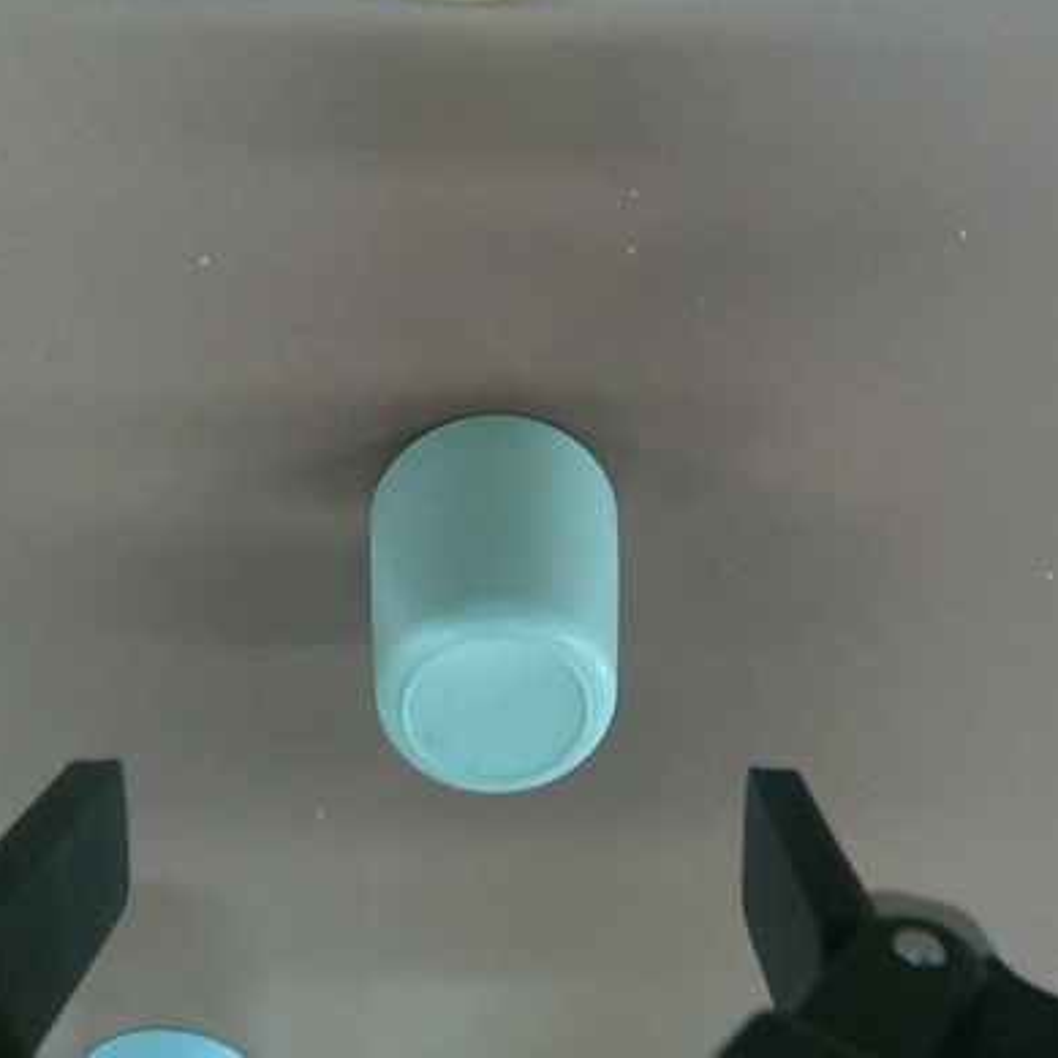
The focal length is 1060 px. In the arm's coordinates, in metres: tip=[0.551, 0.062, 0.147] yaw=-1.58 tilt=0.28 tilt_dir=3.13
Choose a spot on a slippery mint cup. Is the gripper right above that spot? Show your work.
Slippery mint cup: at (493, 599)
Where the gripper would land: (470, 426)
Offset right in the image ~ 0.006 m
Offset up in the image ~ -0.013 m
Image right, in the arm's axes = (cos(yaw), sin(yaw)) = (cos(-1.58), sin(-1.58)) = (-0.009, -1.000)
Image up, in the arm's axes = (-sin(yaw), cos(yaw)) = (1.000, -0.009)
Move = offset right * image right + offset up * image up = 0.006 * (-0.009, -1.000) + (-0.013) * (1.000, -0.009) = (-0.013, -0.006) m
New position = tip + move = (0.551, 0.062) + (-0.013, -0.006) = (0.538, 0.056) m
Distance to move = sqrt((-0.013)**2 + (-0.006)**2) = 0.014 m
Lined up (within 0.02 m)? 0.014 < 0.02, so yes
